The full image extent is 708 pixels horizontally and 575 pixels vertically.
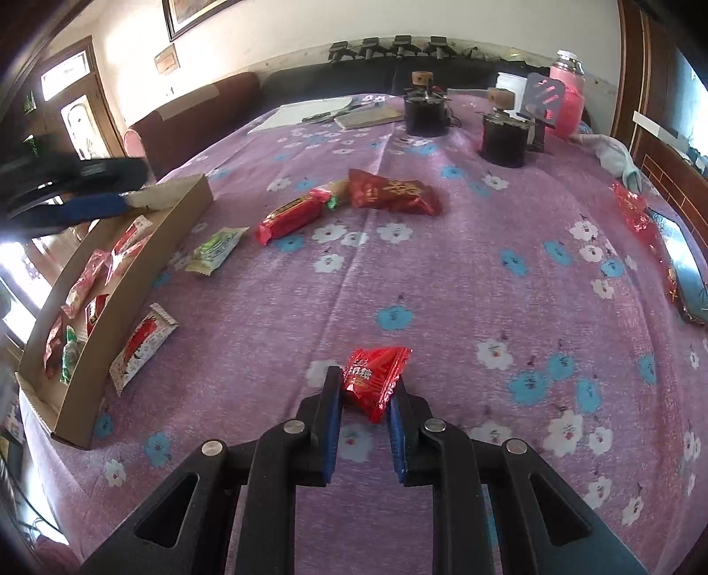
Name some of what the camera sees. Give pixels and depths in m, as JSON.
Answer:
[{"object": "purple flowered cloth", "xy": [465, 266], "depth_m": 0.170}]

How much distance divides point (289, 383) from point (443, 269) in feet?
0.38

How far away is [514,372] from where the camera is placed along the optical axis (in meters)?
0.12

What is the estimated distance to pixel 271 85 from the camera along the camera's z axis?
3.853 feet

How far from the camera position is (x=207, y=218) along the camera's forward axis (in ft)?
0.82

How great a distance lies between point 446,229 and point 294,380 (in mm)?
150

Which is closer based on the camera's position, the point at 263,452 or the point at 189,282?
the point at 263,452

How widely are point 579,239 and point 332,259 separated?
20.8 centimetres

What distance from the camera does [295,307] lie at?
0.17m

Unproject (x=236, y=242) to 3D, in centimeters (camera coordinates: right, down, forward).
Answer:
(-10.3, -5.2, 20.7)

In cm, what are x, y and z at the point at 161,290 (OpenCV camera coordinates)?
(-17.5, -1.2, 19.2)

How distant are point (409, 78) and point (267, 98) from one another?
2.782 feet

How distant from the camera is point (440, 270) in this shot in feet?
0.56

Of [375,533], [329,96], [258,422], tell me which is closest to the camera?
[375,533]

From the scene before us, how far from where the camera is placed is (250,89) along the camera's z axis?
4.128 feet

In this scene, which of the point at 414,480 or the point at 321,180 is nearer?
the point at 414,480

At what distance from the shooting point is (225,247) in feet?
0.65

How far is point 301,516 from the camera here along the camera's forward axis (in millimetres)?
93
